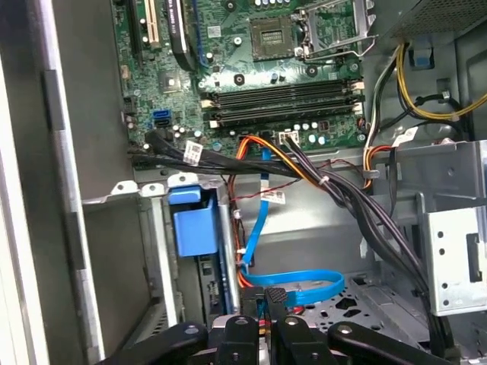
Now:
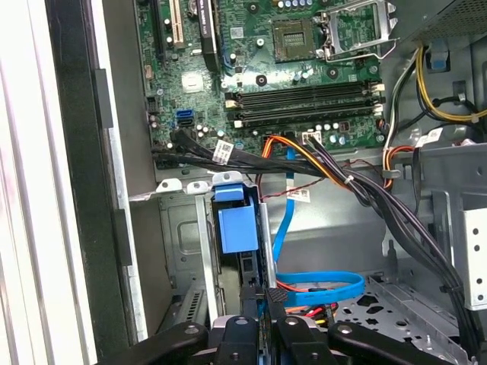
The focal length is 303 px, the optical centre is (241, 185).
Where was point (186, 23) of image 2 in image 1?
[162, 22]
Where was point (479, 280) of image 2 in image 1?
[445, 285]
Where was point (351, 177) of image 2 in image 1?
[327, 178]
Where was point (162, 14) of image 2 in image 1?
[138, 14]
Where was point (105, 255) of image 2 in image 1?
[56, 259]
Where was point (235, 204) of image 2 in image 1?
[192, 206]
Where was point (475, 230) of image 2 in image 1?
[440, 233]
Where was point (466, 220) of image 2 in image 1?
[431, 223]
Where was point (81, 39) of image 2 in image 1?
[29, 39]
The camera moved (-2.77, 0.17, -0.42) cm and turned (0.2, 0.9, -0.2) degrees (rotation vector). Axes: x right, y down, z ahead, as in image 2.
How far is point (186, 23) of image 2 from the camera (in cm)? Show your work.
Same point in image 1: (162, 22)
Lens distortion: small
Corrected for the turn = (162, 22) rotated by (-0.2, -0.9, 0.2) degrees = (158, 22)
Shift in x = 158 − 186 = -28 px
Pixels from centre = 158 − 241 = -83 px
Depth = (focal length × move right − pixels from centre × move ahead) / shift = (303 × (-2.77) − (-83) × (-0.42)) / (-28) = (-839.31 − 34.86) / (-28) = -874.17 / (-28) = 31.2 cm
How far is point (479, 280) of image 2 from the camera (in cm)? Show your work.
Same point in image 1: (445, 285)
Lens distortion: small
Corrected for the turn = (445, 285) rotated by (-0.2, -0.9, 0.2) degrees = (438, 286)
Shift in x = 438 − 479 = -41 px
Pixels from centre = 438 − 241 = 197 px
Depth = (focal length × move right − pixels from centre × move ahead) / shift = (303 × (-2.77) − 197 × (-0.42)) / (-41) = (-839.31 − (-82.74)) / (-41) = -756.57 / (-41) = 18.5 cm
